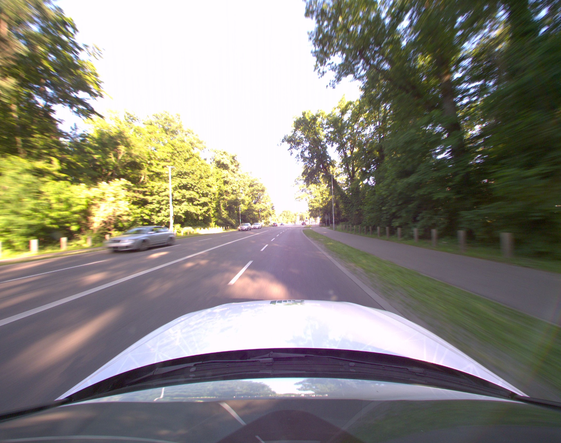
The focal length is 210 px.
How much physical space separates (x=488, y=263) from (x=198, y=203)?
30.1m

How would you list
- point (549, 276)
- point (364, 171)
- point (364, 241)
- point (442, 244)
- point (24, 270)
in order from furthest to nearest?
1. point (364, 171)
2. point (364, 241)
3. point (442, 244)
4. point (24, 270)
5. point (549, 276)

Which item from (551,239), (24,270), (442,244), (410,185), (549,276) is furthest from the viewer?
(410,185)

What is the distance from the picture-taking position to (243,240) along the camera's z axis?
56.5 feet

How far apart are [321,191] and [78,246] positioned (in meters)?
65.5

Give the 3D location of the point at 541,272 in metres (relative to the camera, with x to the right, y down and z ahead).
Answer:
(6.48, 1.29, 5.30)

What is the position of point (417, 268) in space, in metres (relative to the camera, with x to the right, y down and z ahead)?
(4.00, 1.43, 6.33)

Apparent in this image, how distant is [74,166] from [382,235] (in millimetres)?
27563

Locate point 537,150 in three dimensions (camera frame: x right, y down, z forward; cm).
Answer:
(853, -233, 708)

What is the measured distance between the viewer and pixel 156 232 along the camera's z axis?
12.9 m

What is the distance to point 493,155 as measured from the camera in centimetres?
860

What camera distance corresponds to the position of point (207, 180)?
96.8 ft

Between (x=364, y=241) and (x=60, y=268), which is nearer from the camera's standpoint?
(x=60, y=268)

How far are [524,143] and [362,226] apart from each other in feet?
49.7

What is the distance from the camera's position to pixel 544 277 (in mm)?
4868

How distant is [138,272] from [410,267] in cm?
837

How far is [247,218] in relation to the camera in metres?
74.4

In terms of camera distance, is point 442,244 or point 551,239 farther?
point 442,244

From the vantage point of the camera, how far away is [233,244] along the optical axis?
14722 millimetres

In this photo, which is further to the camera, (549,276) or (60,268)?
(60,268)

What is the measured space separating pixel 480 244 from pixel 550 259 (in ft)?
12.1

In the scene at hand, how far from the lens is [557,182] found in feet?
20.7

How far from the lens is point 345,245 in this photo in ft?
41.4
